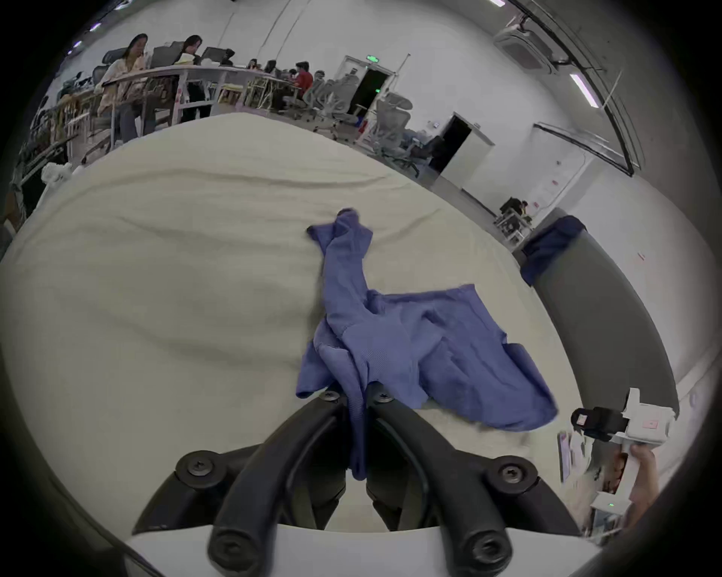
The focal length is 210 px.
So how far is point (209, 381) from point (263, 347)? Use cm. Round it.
7 cm

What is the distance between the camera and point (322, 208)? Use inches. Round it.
17 in

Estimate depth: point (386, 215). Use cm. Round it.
56 cm

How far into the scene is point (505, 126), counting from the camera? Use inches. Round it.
176 in

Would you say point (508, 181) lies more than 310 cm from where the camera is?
Yes

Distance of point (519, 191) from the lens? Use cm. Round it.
594 cm

